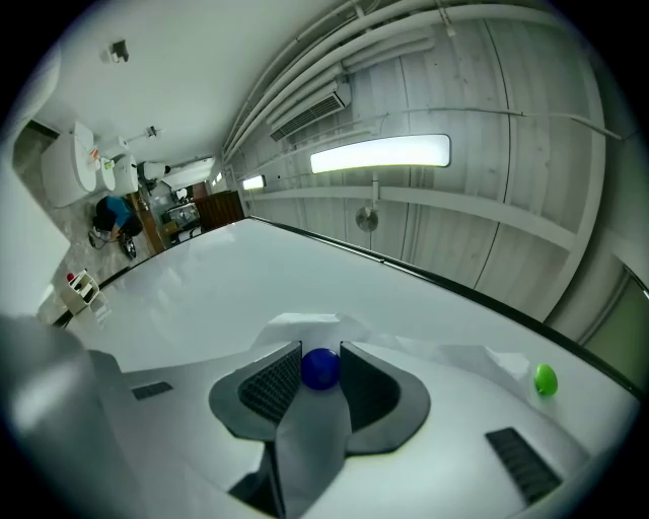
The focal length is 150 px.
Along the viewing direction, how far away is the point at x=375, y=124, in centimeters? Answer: about 103.6 cm
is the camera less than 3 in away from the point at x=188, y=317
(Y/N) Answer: N
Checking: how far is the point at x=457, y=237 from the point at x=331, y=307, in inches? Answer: about 54.6 in
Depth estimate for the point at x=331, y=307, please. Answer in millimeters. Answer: about 162 mm
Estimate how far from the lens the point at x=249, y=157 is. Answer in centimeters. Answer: about 307.7 cm
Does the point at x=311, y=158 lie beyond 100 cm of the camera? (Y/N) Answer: Y
